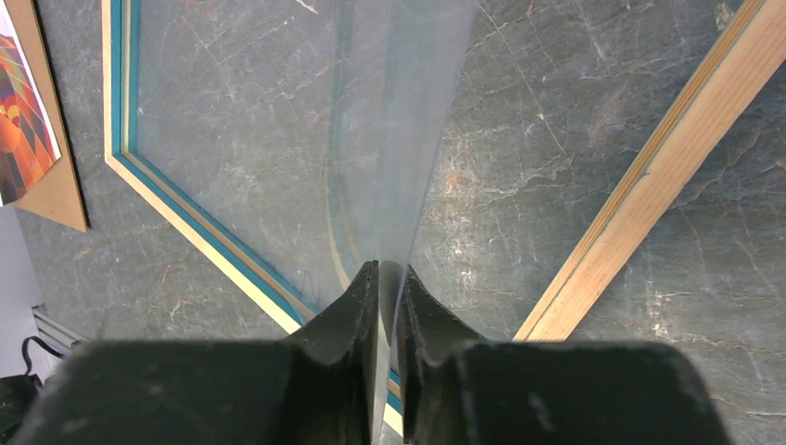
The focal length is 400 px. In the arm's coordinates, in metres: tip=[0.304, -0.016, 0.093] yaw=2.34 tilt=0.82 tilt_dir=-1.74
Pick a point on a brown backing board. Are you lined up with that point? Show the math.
Brown backing board: at (746, 56)
Going straight down, the gripper lands at: (472, 221)
Offset right in the image ≈ 0.102 m
Offset up in the image ≈ 0.075 m
Image right, in the arm's axes = (cos(yaw), sin(yaw)) = (cos(2.34), sin(2.34)) = (-0.696, 0.718)
Image up, in the arm's axes = (-sin(yaw), cos(yaw)) = (-0.718, -0.696)
Move = offset right × image right + offset up × image up = 0.102 × (-0.696, 0.718) + 0.075 × (-0.718, -0.696) = (-0.125, 0.021) m
Target = tip + move = (0.304, -0.016) + (-0.125, 0.021) = (0.179, 0.005) m
Length of the move = √((-0.125)² + 0.021²) = 0.127 m
Lined up (within 0.02 m)? 0.127 ≥ 0.02, so no
